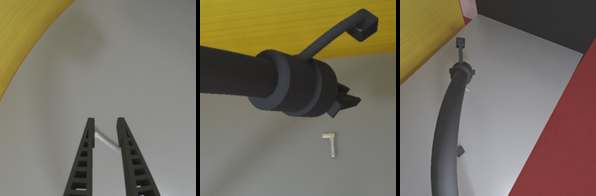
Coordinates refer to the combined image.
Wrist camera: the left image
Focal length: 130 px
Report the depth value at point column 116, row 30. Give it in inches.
11.1 in
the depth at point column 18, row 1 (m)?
0.322 m
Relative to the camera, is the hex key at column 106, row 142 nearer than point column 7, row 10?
yes
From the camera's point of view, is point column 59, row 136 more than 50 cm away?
no
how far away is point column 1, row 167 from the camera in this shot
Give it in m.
0.290 m
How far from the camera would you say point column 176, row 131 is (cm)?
21.8 cm
